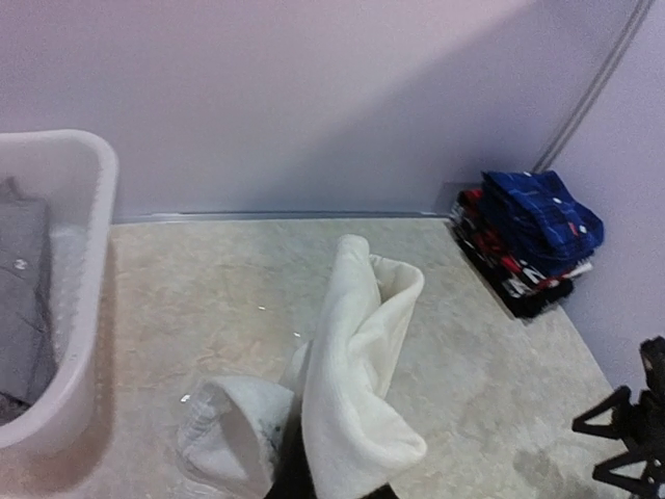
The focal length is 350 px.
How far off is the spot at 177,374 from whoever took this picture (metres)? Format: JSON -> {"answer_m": 0.336}
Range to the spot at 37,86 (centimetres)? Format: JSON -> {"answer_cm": 28.0}
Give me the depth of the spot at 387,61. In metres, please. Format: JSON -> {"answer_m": 0.438}
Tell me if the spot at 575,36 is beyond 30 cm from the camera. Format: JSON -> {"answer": true}
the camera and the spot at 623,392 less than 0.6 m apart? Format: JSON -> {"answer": true}
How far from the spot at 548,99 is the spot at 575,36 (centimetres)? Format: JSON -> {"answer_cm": 15.0}
